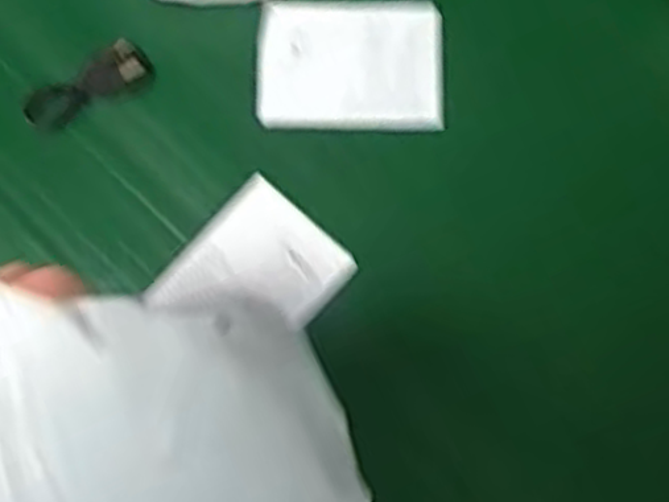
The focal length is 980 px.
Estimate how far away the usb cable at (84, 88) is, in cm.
54.6
